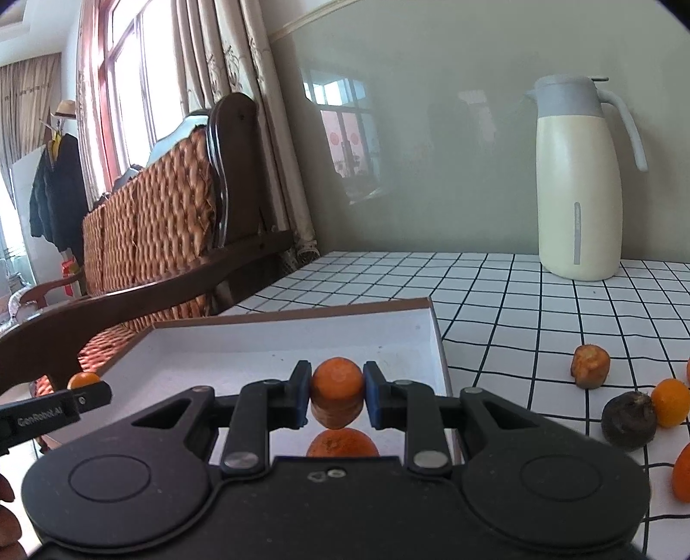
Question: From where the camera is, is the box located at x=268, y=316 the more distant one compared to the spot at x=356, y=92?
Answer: no

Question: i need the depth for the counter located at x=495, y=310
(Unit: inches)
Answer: 13.1 inches

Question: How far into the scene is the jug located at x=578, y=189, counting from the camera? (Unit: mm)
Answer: 302 millimeters

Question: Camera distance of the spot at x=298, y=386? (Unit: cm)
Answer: 10.6 centimeters

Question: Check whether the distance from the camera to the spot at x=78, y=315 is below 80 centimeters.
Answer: yes

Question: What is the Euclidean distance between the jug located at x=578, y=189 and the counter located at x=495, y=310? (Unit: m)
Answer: 0.193 meters

